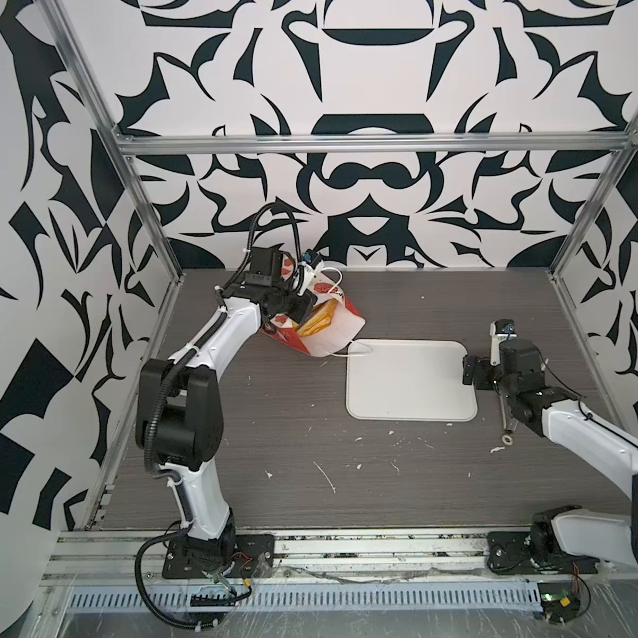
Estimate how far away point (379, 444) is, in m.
0.89
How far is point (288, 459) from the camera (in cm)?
87.9
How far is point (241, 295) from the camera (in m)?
0.68
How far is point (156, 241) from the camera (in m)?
1.16
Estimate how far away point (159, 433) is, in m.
0.51
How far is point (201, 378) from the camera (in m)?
0.49
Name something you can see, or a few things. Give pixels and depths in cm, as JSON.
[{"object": "white plastic tray", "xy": [420, 382], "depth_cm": 98.1}]
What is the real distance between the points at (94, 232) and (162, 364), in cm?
56.5
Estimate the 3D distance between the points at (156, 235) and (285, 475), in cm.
74.9
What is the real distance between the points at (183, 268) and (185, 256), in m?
0.06
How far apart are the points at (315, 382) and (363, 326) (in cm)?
19.6
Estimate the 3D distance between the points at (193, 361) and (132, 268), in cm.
67.0
